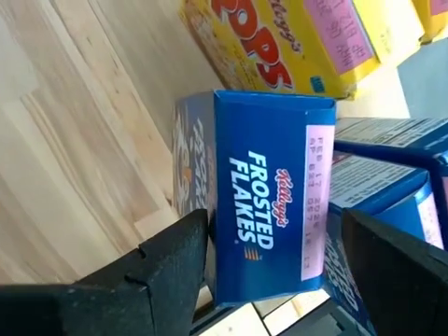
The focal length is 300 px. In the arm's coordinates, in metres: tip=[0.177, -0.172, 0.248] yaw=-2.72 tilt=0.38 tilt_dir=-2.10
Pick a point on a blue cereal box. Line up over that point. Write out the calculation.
Blue cereal box: at (253, 136)
Going straight down, the gripper lands at: (278, 219)
Offset right in the picture ≈ -0.012 m
Offset up in the picture ≈ 0.031 m
Picture right, in the arm's axes = (cos(yaw), sin(yaw)) = (cos(-2.72), sin(-2.72)) = (-0.912, -0.409)
Picture up, in the arm's axes = (-sin(yaw), cos(yaw)) = (0.409, -0.912)
Move = offset right * picture right + offset up * picture up = -0.012 * (-0.912, -0.409) + 0.031 * (0.409, -0.912) = (0.024, -0.023) m
Target = tip + move = (0.177, -0.172) + (0.024, -0.023) = (0.201, -0.195) m
Length of the move = sqrt(0.024^2 + (-0.023)^2) = 0.033 m
Lined up to begin with (within 0.02 m)? 0.033 >= 0.02, so no
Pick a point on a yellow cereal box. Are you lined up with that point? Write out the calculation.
Yellow cereal box: at (306, 47)
Going straight down, the gripper lands at: (278, 219)
Offset right in the picture ≈ 0.010 m
Offset up in the picture ≈ 0.061 m
Picture right, in the arm's axes = (cos(yaw), sin(yaw)) = (cos(-2.72), sin(-2.72)) = (-0.912, -0.409)
Picture up, in the arm's axes = (-sin(yaw), cos(yaw)) = (0.409, -0.912)
Move = offset right * picture right + offset up * picture up = 0.010 * (-0.912, -0.409) + 0.061 * (0.409, -0.912) = (0.016, -0.060) m
Target = tip + move = (0.177, -0.172) + (0.016, -0.060) = (0.193, -0.232) m
Length of the move = sqrt(0.016^2 + (-0.060)^2) = 0.062 m
Lined up (within 0.02 m)? 0.062 >= 0.02, so no
